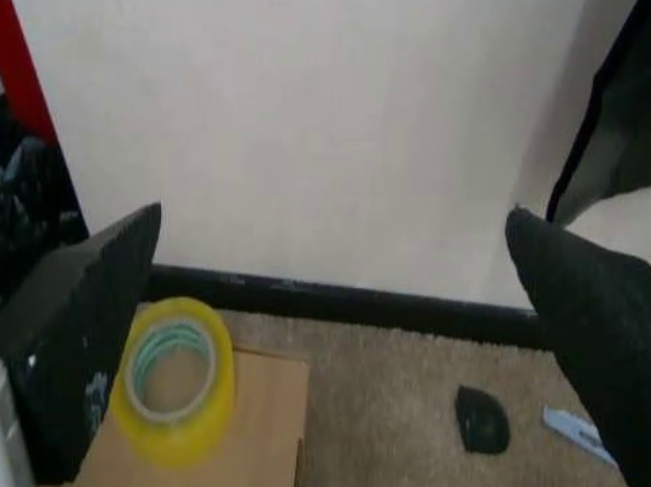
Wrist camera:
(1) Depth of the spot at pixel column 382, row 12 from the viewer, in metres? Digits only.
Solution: 0.349
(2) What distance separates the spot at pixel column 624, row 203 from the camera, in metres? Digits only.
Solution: 0.444
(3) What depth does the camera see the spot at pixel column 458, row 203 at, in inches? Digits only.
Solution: 18.0
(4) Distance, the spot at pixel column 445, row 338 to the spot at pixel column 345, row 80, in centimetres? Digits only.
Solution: 31.3
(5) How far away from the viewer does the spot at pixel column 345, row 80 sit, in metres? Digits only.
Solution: 0.385
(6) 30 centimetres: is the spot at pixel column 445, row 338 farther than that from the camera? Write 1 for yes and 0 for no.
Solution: 1
